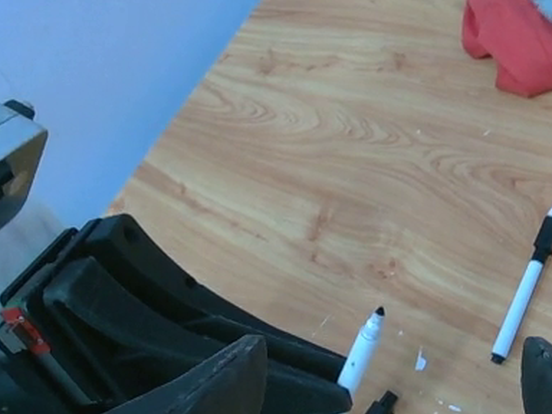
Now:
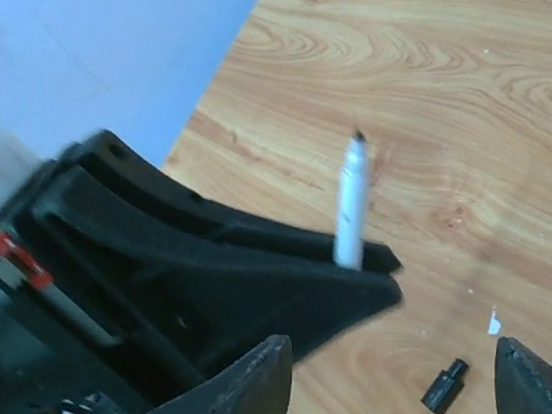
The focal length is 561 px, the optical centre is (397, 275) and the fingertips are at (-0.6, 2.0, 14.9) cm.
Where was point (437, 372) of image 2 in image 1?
[369, 403]
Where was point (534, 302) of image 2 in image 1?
[454, 342]
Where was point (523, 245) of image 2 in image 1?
[446, 294]
